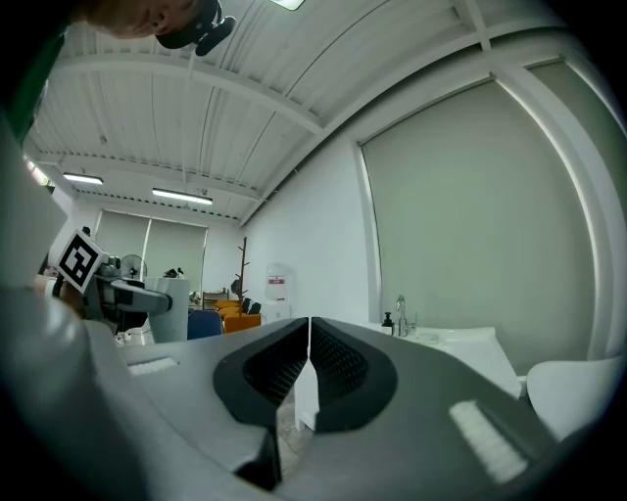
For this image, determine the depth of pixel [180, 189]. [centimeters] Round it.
~257 centimeters
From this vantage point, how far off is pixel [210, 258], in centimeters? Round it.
~384 centimeters
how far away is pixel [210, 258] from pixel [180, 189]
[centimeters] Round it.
~208 centimeters
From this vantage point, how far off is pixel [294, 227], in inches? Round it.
~80 inches
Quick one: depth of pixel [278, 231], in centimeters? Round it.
~240 centimeters
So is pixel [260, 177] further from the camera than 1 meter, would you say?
yep
